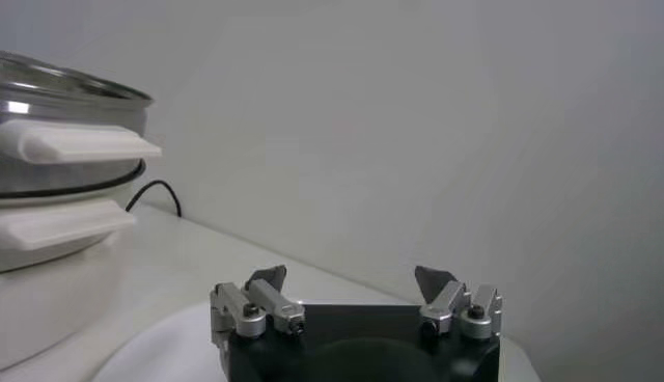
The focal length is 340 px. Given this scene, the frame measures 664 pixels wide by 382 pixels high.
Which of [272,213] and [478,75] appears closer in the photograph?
[478,75]

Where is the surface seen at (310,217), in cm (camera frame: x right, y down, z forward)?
(-4.1, 4.1, 56.1)

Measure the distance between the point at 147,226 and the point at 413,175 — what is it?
43.5 cm

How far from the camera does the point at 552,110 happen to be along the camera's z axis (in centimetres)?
44.9

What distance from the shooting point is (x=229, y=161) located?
23.04 inches

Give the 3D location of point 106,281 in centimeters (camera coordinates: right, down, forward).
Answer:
(-22.3, 8.7, 32.7)

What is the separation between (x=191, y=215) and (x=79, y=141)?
0.421m

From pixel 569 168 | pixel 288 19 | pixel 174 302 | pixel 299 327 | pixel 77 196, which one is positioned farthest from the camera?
pixel 288 19

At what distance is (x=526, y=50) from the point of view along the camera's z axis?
1.465 feet

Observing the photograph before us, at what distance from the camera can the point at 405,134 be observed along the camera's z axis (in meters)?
0.503

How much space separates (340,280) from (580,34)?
0.475m

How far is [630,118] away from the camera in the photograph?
1.412ft

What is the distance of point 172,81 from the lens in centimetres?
60.2

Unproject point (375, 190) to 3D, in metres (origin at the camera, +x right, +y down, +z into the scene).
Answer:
(0.061, -0.003, 0.528)

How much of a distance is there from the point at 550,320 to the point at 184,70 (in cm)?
71.6

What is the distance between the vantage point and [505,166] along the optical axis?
0.475 meters

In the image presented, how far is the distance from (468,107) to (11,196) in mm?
486

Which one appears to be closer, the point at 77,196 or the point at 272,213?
the point at 77,196

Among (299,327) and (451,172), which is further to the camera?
(451,172)

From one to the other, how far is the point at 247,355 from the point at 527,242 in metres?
0.472

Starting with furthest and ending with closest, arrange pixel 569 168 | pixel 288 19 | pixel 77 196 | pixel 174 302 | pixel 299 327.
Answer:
pixel 288 19 → pixel 569 168 → pixel 174 302 → pixel 77 196 → pixel 299 327

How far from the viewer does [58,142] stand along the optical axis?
202mm

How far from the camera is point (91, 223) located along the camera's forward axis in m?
0.244
